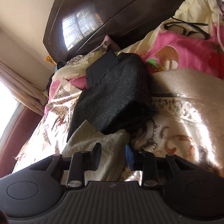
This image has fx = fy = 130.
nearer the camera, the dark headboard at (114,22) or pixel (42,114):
the dark headboard at (114,22)
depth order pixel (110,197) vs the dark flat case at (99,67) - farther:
the dark flat case at (99,67)
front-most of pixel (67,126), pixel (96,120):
pixel (96,120)
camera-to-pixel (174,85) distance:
16.2 centimeters
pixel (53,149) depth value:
48.5 centimeters
